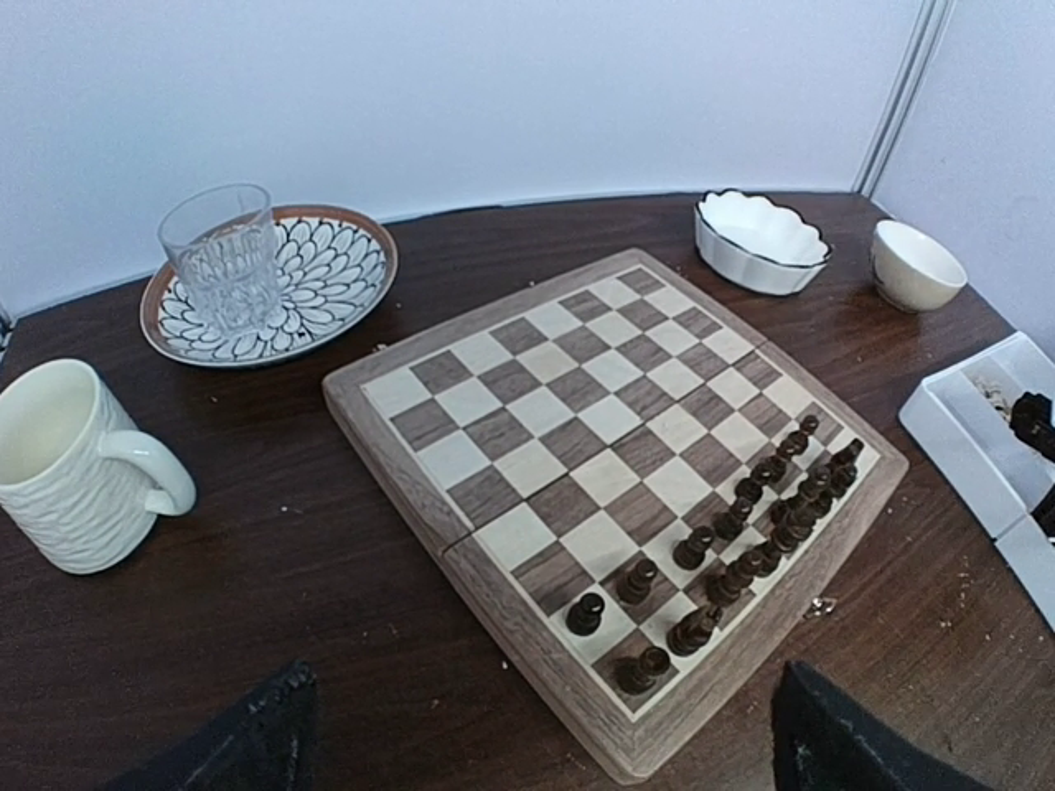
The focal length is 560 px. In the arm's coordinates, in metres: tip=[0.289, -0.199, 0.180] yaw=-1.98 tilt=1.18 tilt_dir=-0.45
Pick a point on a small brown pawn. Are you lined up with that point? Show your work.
Small brown pawn: pixel (632, 589)
Where the gripper would land, going straight down: (509, 779)
Gap right in the picture: about 0.053 m
Gap up in the picture: about 0.085 m
Picture right, in the arm's axes = (cos(yaw), sin(yaw)) = (cos(-1.98), sin(-1.98)) = (-0.398, -0.917)
Picture up, in the arm's axes = (-sin(yaw), cos(yaw)) = (0.917, -0.398)
Move = gap right * picture right + gap up * picture up = 0.053 * (-0.398, -0.917) + 0.085 * (0.917, -0.398) = (0.057, -0.082) m
Goal = tip + move = (0.289, -0.199) + (0.057, -0.082) = (0.346, -0.281) m
Distance to move = sqrt(0.057^2 + (-0.082)^2) = 0.100 m
Lined up (within 0.02 m)? 0.100 >= 0.02, so no
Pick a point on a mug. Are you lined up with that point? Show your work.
Mug: pixel (89, 482)
Where the gripper would land, going straight down: (509, 779)
Gap right in the picture: about -0.224 m
Gap up in the picture: about 0.094 m
Picture right, in the arm's axes = (cos(yaw), sin(yaw)) = (cos(-1.98), sin(-1.98)) = (-0.398, -0.917)
Picture up, in the arm's axes = (-sin(yaw), cos(yaw)) = (0.917, -0.398)
Move = gap right * picture right + gap up * picture up = -0.224 * (-0.398, -0.917) + 0.094 * (0.917, -0.398) = (0.175, 0.168) m
Goal = tip + move = (0.289, -0.199) + (0.175, 0.168) = (0.464, -0.031) m
Distance to move = sqrt(0.175^2 + 0.168^2) = 0.243 m
Lined up (within 0.02 m)? 0.243 >= 0.02, so no
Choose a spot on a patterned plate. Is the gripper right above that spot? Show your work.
Patterned plate: pixel (335, 262)
Where the gripper would land, going straight down: (509, 779)
Gap right in the picture: about -0.167 m
Gap up in the picture: about 0.359 m
Picture right, in the arm's axes = (cos(yaw), sin(yaw)) = (cos(-1.98), sin(-1.98)) = (-0.398, -0.917)
Picture up, in the arm's axes = (-sin(yaw), cos(yaw)) = (0.917, -0.398)
Move = gap right * picture right + gap up * picture up = -0.167 * (-0.398, -0.917) + 0.359 * (0.917, -0.398) = (0.396, 0.010) m
Goal = tip + move = (0.289, -0.199) + (0.396, 0.010) = (0.685, -0.189) m
Distance to move = sqrt(0.396^2 + 0.010^2) = 0.396 m
Lined up (within 0.02 m)? 0.396 >= 0.02, so no
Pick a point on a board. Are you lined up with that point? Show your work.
Board: pixel (551, 435)
Where the gripper would land, going straight down: (509, 779)
Gap right in the picture: about 0.014 m
Gap up in the picture: about 0.183 m
Picture right, in the arm's axes = (cos(yaw), sin(yaw)) = (cos(-1.98), sin(-1.98)) = (-0.398, -0.917)
Picture up, in the arm's axes = (-sin(yaw), cos(yaw)) = (0.917, -0.398)
Move = gap right * picture right + gap up * picture up = 0.014 * (-0.398, -0.917) + 0.183 * (0.917, -0.398) = (0.162, -0.086) m
Goal = tip + move = (0.289, -0.199) + (0.162, -0.086) = (0.451, -0.285) m
Distance to move = sqrt(0.162^2 + (-0.086)^2) = 0.183 m
Lined up (within 0.02 m)? 0.183 >= 0.02, so no
